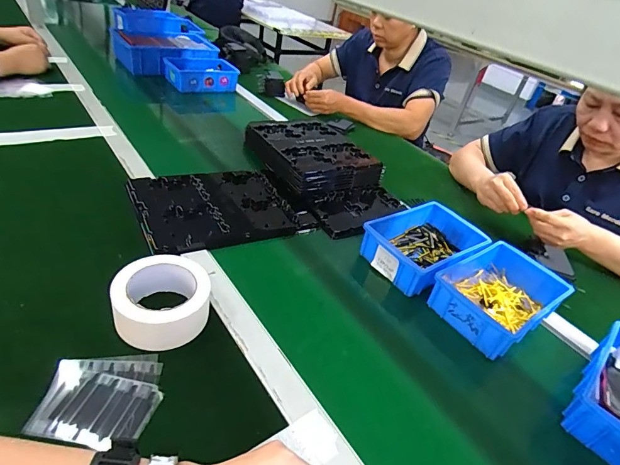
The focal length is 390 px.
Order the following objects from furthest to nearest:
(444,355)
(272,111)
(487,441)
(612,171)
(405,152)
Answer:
(272,111), (405,152), (612,171), (444,355), (487,441)

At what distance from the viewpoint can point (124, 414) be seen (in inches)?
15.22

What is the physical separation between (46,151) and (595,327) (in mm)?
1022

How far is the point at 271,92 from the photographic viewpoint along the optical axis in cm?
115.1

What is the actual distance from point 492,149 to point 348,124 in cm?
38.5

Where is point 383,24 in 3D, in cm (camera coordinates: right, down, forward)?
(21.8, -61.9, 115.0)

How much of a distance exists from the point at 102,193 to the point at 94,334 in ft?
0.950

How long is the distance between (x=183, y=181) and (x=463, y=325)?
0.525 meters

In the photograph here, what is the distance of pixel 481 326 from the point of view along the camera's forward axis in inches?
20.77

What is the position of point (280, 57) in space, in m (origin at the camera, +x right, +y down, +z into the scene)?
(-0.152, -0.892, 1.964)

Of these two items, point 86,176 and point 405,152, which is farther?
point 405,152

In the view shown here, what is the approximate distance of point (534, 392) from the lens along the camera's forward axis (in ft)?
1.714

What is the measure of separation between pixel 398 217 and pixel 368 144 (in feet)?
1.281

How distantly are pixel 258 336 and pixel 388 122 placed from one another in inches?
32.23

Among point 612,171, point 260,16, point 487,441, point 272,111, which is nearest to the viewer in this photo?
point 487,441

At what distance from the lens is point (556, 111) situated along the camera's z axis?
0.928 metres

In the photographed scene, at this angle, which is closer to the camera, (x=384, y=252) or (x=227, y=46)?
(x=384, y=252)

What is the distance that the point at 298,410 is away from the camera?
422 mm

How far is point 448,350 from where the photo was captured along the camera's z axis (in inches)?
22.69

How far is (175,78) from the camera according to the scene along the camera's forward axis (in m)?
0.998

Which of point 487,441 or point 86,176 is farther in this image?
point 86,176

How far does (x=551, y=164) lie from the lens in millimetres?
903

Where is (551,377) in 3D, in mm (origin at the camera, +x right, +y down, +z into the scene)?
(372, 223, 593)
